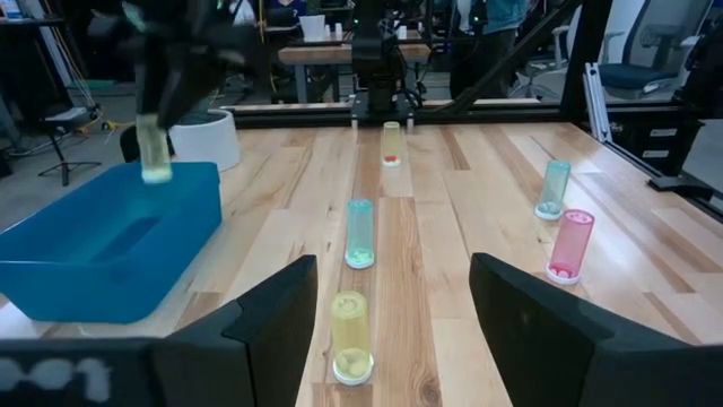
Operator: Would the centre of the photo get closer to the pink bottle at x=578, y=221 if the pink bottle at x=578, y=221 were nudged slightly rightward?
Robot: no
Operator: Which vertical edge of the frame is not the closest one to the pink bottle at x=578, y=221, left or right?
Robot: left
